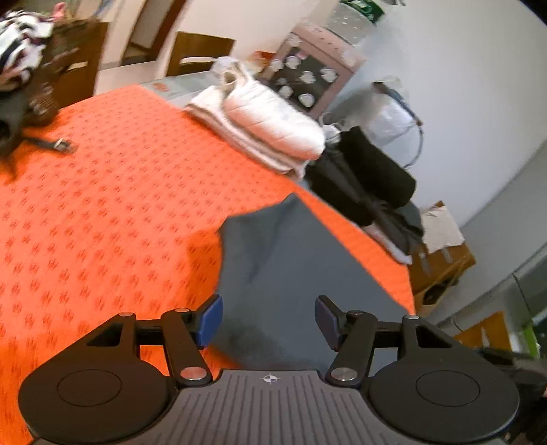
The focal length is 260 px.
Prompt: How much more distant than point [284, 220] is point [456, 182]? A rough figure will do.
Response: The gap is 0.78 m.

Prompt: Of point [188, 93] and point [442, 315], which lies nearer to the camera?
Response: Point [188, 93] is closer to the camera.

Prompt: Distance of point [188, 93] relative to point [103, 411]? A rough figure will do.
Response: 0.67 m or so.

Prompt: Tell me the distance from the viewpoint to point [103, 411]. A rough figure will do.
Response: Its depth is about 0.04 m.

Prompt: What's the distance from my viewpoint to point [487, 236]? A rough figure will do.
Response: Roughly 1.00 m.

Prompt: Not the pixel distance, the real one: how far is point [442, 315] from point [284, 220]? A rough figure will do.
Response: About 1.23 m, straight-line.

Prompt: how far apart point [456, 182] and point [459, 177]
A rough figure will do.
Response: About 0.03 m.

